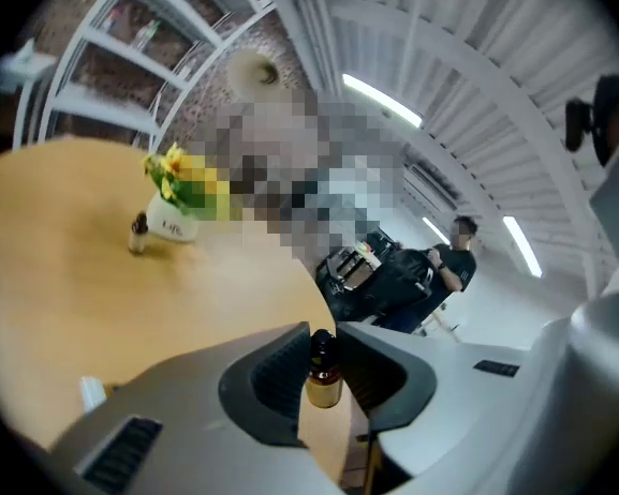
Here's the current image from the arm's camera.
[INFO] pixel of the bottle: (324, 380)
[INFO] the surface at (225, 229) distance from lens: 19.4 inches
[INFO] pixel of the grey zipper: can't see any grey zipper
